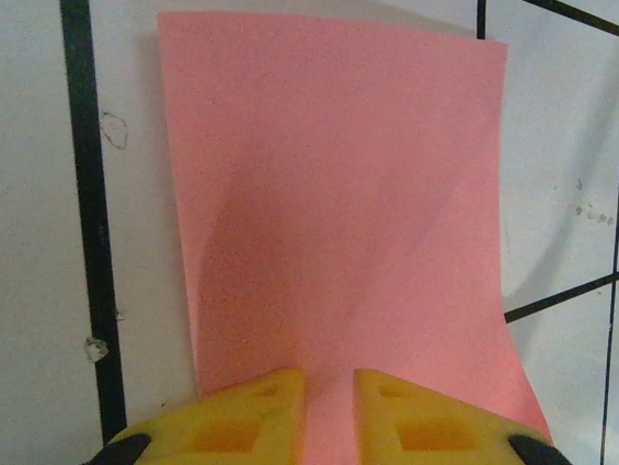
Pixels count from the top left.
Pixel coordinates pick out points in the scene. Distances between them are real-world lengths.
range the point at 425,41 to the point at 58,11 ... 7.9 centimeters.
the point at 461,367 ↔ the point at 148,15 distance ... 11.8 centimeters.
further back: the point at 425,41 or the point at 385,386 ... The point at 425,41.
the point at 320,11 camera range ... 8.8 centimeters.
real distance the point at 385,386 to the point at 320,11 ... 7.6 centimeters.
